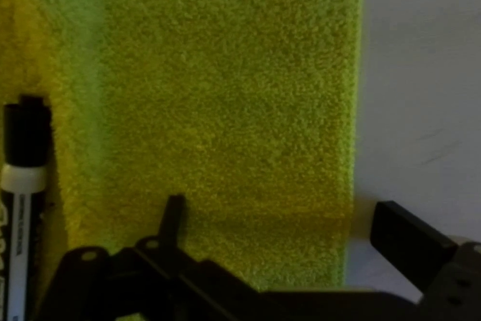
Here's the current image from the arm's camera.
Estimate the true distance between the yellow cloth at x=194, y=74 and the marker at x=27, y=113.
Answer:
7.3cm.
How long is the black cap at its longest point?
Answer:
3.1cm.
